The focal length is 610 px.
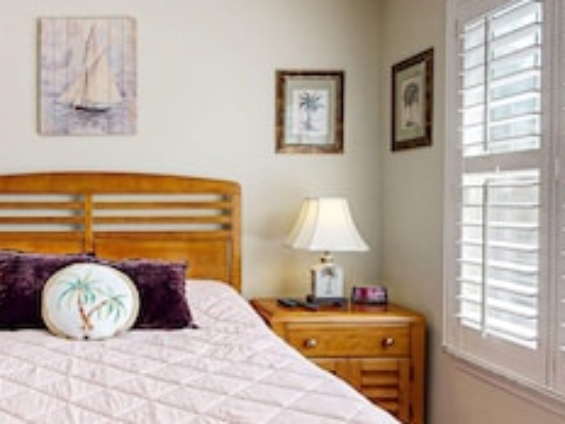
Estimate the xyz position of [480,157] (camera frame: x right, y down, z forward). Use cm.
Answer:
(74, -22, 273)

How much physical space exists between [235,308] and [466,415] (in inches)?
41.5

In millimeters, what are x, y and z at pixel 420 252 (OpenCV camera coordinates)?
(602, 195, 3195)

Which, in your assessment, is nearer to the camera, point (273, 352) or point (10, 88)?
point (273, 352)

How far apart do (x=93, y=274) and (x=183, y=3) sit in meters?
1.63

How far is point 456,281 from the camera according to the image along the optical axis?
114 inches

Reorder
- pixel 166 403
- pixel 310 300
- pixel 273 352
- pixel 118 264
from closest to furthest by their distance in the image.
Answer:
pixel 166 403
pixel 273 352
pixel 118 264
pixel 310 300

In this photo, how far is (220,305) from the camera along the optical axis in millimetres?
2700

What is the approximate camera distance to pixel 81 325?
218 centimetres

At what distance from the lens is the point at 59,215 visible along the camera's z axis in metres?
2.98

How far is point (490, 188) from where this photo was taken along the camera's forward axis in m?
2.65

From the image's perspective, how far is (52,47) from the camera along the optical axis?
297 centimetres

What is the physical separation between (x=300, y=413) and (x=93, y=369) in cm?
68

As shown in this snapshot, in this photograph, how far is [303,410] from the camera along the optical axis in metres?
1.58

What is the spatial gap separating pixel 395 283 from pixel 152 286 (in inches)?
56.3

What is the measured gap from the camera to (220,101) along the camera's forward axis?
10.7 ft

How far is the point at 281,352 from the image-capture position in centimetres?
215

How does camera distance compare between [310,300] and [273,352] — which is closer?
[273,352]

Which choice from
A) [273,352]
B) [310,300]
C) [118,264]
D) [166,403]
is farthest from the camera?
[310,300]

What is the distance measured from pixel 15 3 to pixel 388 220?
2285 mm

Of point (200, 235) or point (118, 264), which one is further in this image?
point (200, 235)

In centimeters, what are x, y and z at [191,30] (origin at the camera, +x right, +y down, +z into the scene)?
(-51, -97, 321)

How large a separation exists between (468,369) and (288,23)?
1.91 metres
